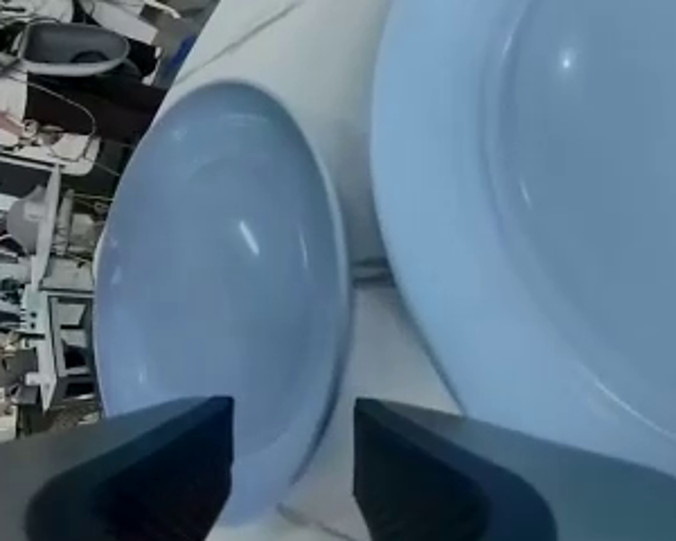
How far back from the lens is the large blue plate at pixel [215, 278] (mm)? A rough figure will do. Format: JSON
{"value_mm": 208}
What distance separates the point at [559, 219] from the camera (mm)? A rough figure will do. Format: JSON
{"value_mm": 106}
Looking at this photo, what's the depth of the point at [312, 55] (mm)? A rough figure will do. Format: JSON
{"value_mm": 176}
